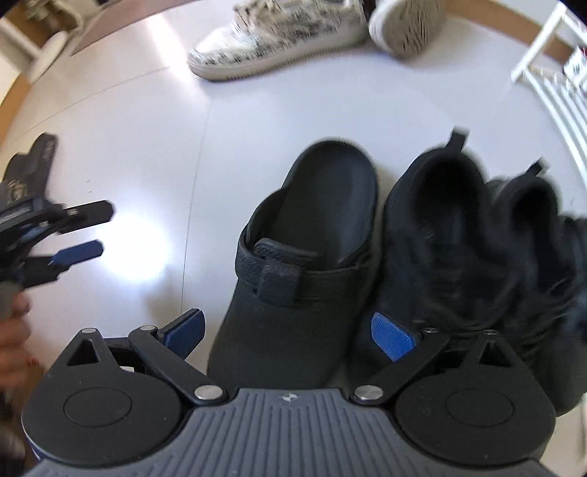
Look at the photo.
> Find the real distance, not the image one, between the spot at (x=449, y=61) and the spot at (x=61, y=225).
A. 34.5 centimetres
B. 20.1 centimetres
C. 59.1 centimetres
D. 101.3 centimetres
C
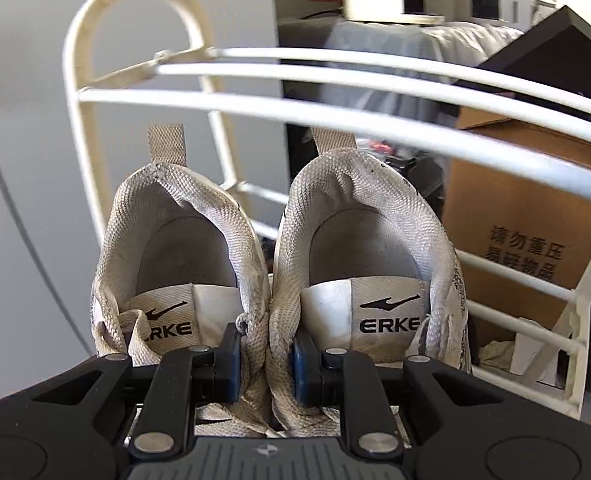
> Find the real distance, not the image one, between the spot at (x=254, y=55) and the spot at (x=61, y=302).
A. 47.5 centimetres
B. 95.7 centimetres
A
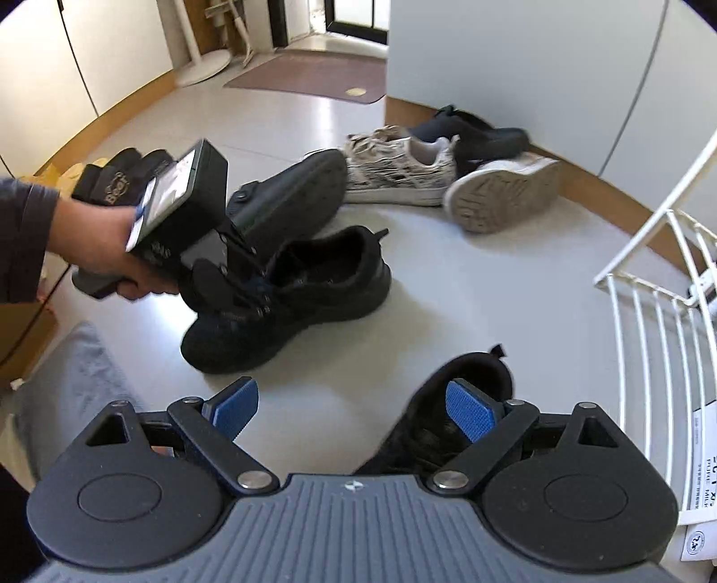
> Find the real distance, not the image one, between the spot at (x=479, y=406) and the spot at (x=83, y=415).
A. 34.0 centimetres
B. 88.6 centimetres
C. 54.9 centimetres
C
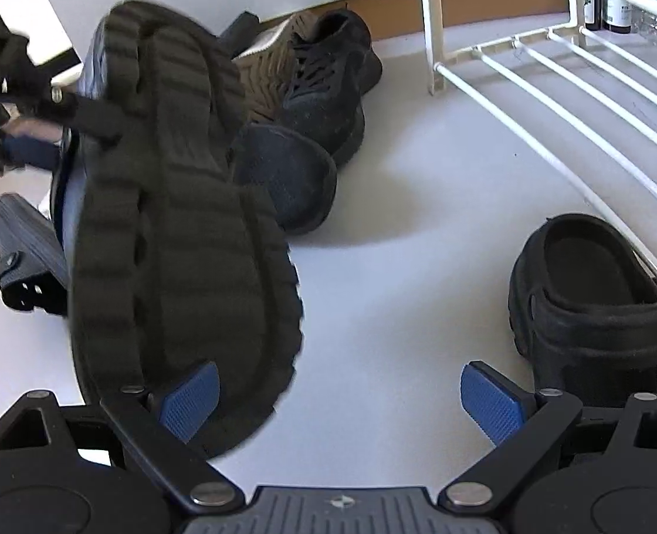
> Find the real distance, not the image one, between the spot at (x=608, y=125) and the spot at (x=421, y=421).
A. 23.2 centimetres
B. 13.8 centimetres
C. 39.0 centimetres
C
